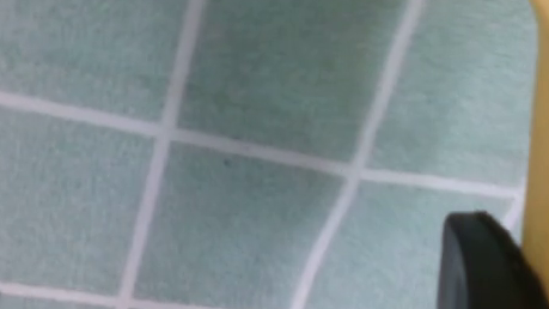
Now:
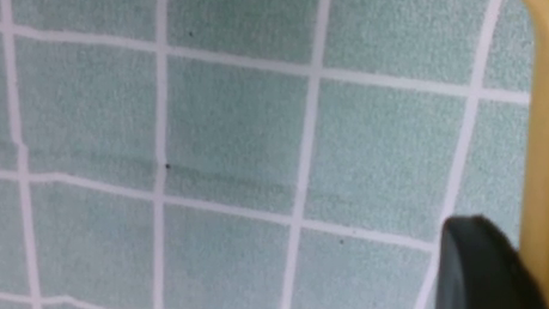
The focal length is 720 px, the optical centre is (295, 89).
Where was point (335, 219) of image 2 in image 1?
[220, 130]
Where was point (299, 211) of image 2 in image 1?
[171, 116]
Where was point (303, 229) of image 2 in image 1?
[174, 143]
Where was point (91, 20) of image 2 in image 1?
out of view
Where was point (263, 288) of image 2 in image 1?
[103, 237]
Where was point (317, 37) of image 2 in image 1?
out of view
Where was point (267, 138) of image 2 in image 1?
out of view
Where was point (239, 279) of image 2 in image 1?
[68, 225]
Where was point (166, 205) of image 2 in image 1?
out of view
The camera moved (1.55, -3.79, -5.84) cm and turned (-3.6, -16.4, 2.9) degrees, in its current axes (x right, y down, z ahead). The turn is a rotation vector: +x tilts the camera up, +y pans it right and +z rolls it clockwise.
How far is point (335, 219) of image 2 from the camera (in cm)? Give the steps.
Same point in image 1: (220, 130)
Lens distortion: small
Corrected for the turn = (220, 130) rotated by (3.6, 16.4, -2.9) degrees = (429, 83)
Shift in y = 83 - 219 = -136 px
Pixels from centre = 83 - 89 = -6 px
Depth = (focal length · move down - pixels from centre · move ahead) / shift = (720 · (-3.79) - (-6) · (-5.84)) / (-136) = (-2728.8 - 35.04) / (-136) = -2763.84 / (-136) = 20.3 cm
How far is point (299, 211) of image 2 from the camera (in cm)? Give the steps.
Same point in image 1: (171, 116)
Lens distortion: small
Corrected for the turn = (171, 116) rotated by (3.6, 16.4, -2.9) degrees = (379, 71)
Shift in y = 71 - 211 = -140 px
Pixels from centre = 71 - 89 = -18 px
Depth = (focal length · move down - pixels from centre · move ahead) / shift = (720 · (-3.79) - (-18) · (-5.84)) / (-140) = (-2728.8 - 105.12) / (-140) = -2833.92 / (-140) = 20.2 cm
